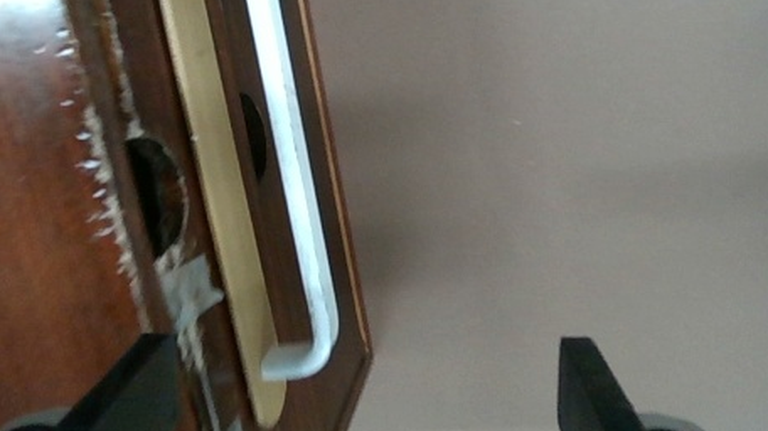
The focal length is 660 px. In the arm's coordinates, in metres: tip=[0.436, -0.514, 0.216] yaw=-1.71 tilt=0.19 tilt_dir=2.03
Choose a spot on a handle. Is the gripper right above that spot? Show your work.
Handle: pixel (298, 361)
Going straight down, the gripper lands at: (448, 159)
Offset right in the picture ~ -0.043 m
Offset up in the picture ~ -0.039 m
Picture right, in the arm's axes = (cos(yaw), sin(yaw)) = (cos(-1.71), sin(-1.71)) = (-0.139, -0.990)
Picture up, in the arm's axes = (-sin(yaw), cos(yaw)) = (0.990, -0.139)
Move = offset right * picture right + offset up * picture up = -0.043 * (-0.139, -0.990) + (-0.039) * (0.990, -0.139) = (-0.033, 0.048) m
New position = tip + move = (0.436, -0.514) + (-0.033, 0.048) = (0.403, -0.466) m
Distance to move = sqrt((-0.033)**2 + 0.048**2) = 0.058 m
Lined up (within 0.02 m)? 0.058 >= 0.02, so no
